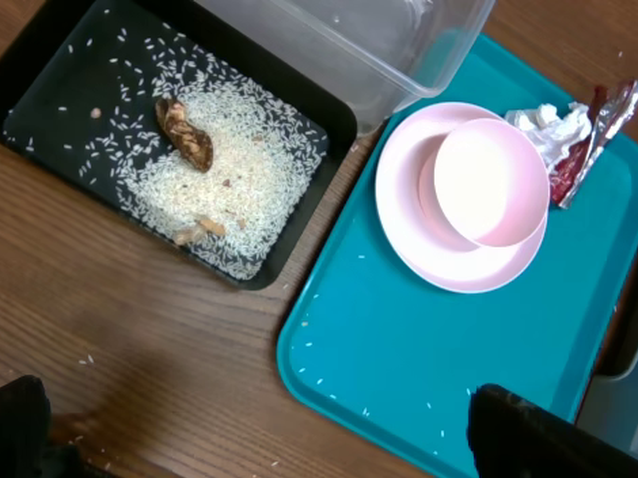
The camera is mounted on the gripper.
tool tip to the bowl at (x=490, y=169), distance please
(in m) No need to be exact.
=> Approximately 0.42m.
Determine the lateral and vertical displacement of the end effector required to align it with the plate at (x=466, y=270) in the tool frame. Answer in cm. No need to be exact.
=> Shift 20cm right and 13cm down.
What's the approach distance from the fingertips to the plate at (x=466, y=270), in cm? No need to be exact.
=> Estimated 30cm.
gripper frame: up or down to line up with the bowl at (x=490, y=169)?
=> Go down.
